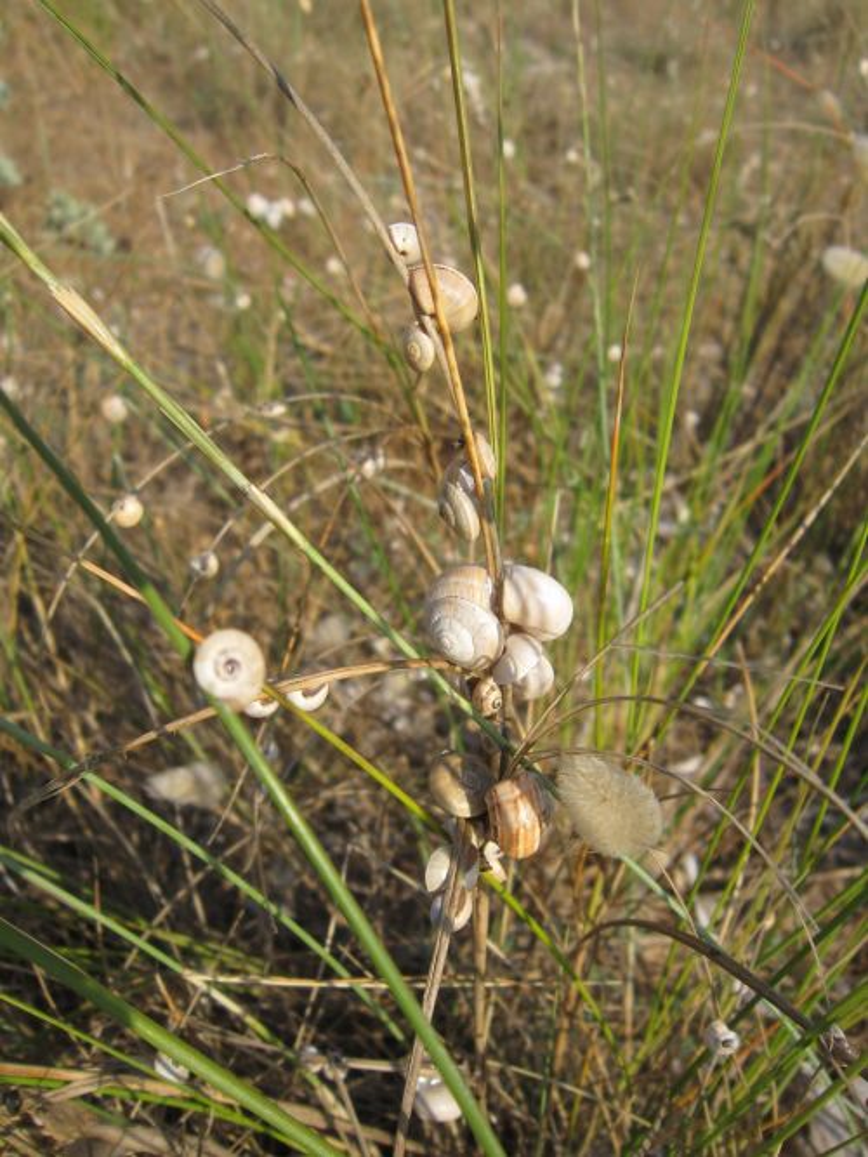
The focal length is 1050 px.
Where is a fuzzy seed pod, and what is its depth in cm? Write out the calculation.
Pixel: (608, 806)
Edge pixels: (559, 760), (651, 846)
Size in the image = sqrt((651 - 559)^2 + (846 - 760)^2) = 126 px
Real size ≈ 2.2 cm
Distance from the camera = focal length * real size / size in the image = 1050 * 2.2 / 126 = 18.3 cm
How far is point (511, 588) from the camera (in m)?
0.186
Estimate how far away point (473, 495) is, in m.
0.184
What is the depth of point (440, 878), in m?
0.192
